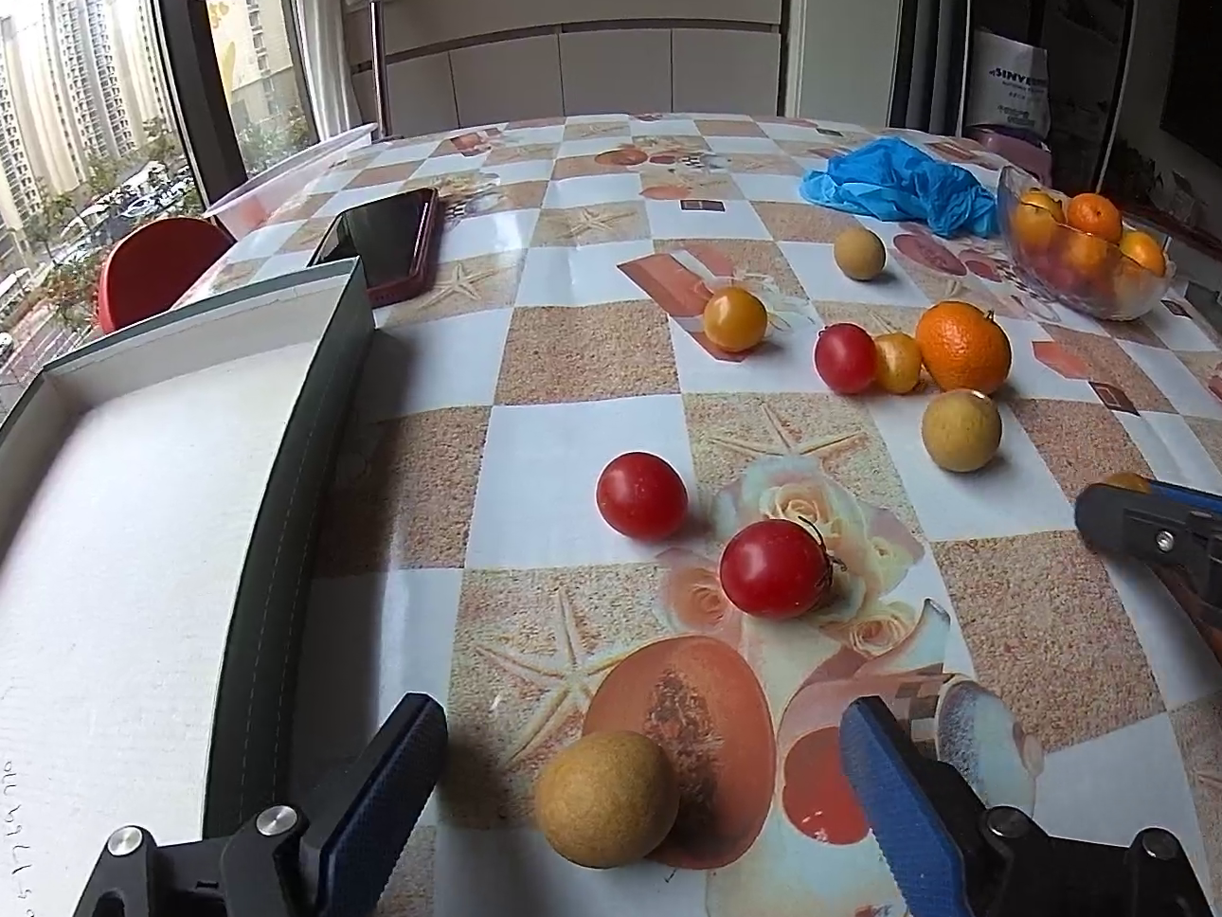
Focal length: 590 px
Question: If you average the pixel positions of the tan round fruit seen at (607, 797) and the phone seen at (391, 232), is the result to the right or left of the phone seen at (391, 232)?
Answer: right

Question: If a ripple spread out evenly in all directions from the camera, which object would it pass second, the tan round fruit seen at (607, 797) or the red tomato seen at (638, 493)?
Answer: the red tomato

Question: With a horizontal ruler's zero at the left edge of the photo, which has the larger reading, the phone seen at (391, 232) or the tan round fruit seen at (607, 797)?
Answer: the tan round fruit

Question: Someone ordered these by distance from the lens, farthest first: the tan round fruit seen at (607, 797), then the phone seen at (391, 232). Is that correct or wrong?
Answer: wrong

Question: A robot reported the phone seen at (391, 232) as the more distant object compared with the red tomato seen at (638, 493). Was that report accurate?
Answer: yes

